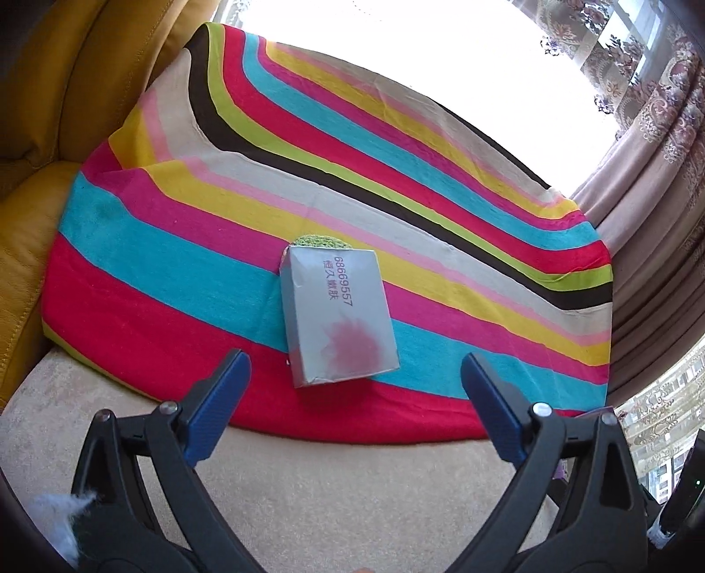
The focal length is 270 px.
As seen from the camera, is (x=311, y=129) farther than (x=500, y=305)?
Yes

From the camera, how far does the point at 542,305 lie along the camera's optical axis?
0.404 m

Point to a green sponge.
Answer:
[321,240]

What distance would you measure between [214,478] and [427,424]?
14.9 centimetres

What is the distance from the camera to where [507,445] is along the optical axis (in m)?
0.064

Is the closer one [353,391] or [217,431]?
[217,431]

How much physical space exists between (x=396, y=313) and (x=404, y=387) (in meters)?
0.071

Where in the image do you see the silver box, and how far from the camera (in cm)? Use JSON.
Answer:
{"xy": [337, 313], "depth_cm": 16.2}

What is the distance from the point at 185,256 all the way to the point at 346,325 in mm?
141

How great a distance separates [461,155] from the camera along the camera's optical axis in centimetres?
52.2

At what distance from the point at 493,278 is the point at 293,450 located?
0.356 m

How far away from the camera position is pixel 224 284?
18.8 centimetres

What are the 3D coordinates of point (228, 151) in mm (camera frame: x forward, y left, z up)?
(299, 164, 163)

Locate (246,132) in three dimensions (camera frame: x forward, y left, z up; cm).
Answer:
(32.9, 15.6, 20.8)

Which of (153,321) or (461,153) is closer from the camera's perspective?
(153,321)

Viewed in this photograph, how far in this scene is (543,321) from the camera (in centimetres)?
37.0

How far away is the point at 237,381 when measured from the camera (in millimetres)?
97

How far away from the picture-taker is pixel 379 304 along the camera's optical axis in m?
0.179

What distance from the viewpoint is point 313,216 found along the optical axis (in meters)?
0.284
